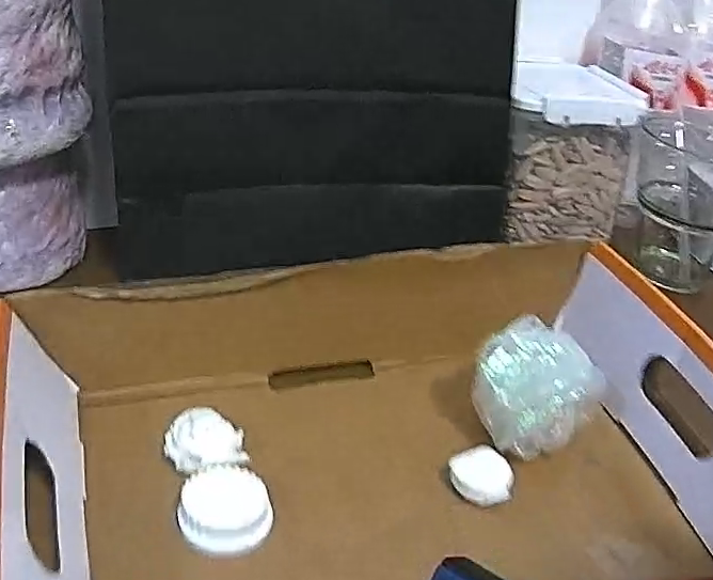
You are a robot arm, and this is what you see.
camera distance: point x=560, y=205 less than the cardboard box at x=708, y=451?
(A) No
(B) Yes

A

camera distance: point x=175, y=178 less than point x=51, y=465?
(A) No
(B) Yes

A

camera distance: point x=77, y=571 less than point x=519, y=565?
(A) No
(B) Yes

B

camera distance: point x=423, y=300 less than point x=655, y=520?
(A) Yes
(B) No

B

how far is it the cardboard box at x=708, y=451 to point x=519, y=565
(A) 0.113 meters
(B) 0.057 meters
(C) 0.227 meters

A

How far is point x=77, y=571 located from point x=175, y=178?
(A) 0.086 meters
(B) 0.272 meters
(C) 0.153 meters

B

